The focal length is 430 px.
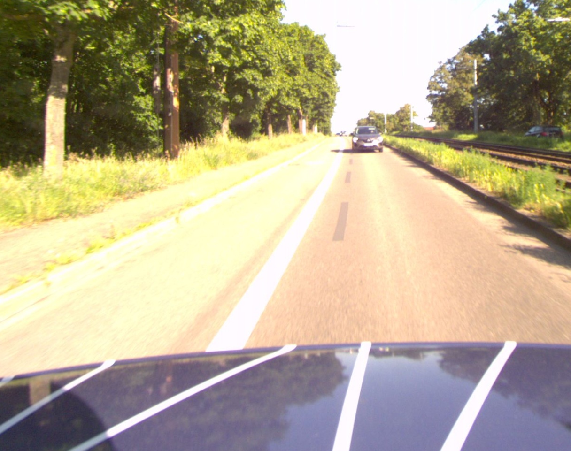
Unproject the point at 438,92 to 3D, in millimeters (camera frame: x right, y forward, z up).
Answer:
(24855, 63438, 20975)

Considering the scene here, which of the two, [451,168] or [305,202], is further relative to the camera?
[451,168]

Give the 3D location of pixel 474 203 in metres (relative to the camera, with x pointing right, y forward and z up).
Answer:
(3.88, 8.26, 0.38)

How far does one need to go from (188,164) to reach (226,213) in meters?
5.43

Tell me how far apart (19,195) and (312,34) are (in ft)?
126

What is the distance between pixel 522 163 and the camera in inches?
579

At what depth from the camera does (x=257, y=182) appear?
13.3 meters

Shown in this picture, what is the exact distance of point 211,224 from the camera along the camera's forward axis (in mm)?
8394

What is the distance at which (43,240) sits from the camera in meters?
7.24

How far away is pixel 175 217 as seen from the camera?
8473 millimetres

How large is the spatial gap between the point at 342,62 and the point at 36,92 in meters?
32.1

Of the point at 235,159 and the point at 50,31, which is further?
the point at 235,159

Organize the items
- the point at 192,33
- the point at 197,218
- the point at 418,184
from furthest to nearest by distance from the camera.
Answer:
the point at 418,184 > the point at 192,33 > the point at 197,218

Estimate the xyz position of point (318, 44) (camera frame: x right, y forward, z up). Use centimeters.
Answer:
(330, 3988, 1764)

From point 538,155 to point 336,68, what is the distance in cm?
2832

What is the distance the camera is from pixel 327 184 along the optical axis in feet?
41.0

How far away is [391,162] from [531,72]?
1049 inches

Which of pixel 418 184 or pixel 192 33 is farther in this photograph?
pixel 418 184

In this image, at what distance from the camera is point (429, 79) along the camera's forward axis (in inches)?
2395

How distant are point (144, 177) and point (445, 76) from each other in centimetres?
6006

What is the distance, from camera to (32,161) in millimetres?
15465

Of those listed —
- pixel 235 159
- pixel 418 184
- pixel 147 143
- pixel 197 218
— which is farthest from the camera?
pixel 147 143

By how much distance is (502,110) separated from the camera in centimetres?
6103
